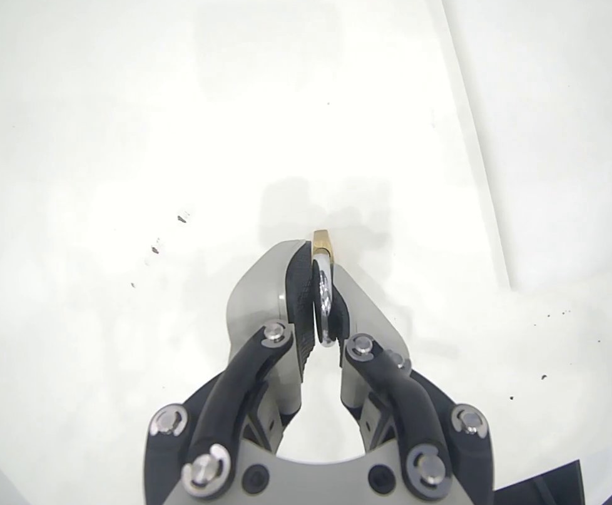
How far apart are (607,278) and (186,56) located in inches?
10.23

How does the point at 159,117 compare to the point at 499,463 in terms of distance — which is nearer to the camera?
the point at 159,117

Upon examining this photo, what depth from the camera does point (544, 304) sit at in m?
0.163

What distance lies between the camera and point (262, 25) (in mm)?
145

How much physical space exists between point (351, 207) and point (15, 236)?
0.629 ft

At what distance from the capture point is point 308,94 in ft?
0.491

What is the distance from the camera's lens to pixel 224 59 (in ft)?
0.489

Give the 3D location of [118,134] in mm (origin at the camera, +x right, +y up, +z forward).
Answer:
(-96, 60, 159)

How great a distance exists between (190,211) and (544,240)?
0.636 ft

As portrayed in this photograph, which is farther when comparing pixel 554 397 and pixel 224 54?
pixel 554 397

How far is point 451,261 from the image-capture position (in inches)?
6.33

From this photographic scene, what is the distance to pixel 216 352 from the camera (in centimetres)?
18.0

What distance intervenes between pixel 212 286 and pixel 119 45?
0.420 feet

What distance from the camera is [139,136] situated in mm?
158

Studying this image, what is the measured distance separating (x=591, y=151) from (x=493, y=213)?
2.39 inches

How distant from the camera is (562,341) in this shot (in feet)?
0.546

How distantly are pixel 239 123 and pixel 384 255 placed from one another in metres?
0.101

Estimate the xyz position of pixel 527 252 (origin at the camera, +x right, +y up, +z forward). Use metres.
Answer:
(0.124, 0.000, 0.157)

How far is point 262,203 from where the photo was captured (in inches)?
6.34

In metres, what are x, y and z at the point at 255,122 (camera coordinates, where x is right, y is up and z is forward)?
(-0.025, 0.064, 0.154)
